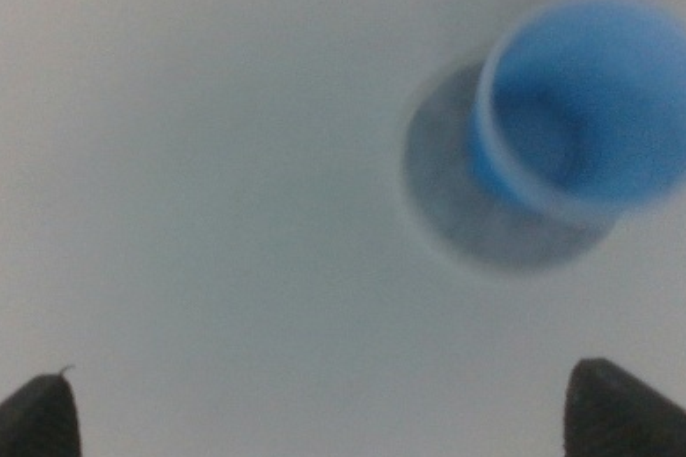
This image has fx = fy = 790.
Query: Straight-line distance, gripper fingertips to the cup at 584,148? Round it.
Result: Around 22 centimetres, I'd say.
